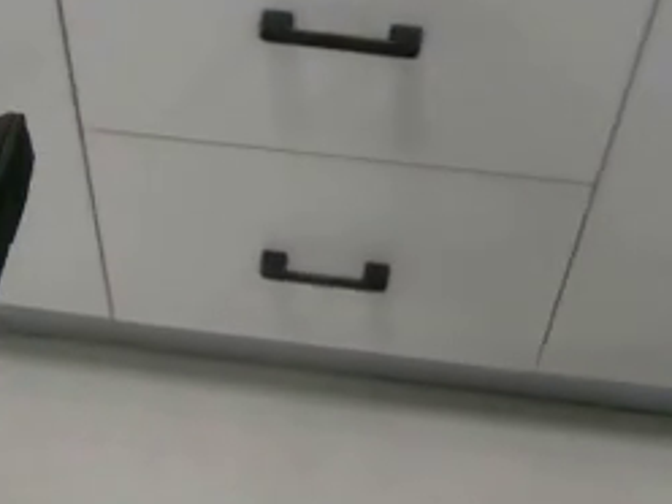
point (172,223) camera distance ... 67.5 centimetres
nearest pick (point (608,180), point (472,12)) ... point (472,12)
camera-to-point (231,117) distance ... 59.9 centimetres
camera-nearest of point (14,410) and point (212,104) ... point (212,104)
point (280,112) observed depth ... 59.2 centimetres
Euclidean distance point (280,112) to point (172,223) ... 14.1 centimetres
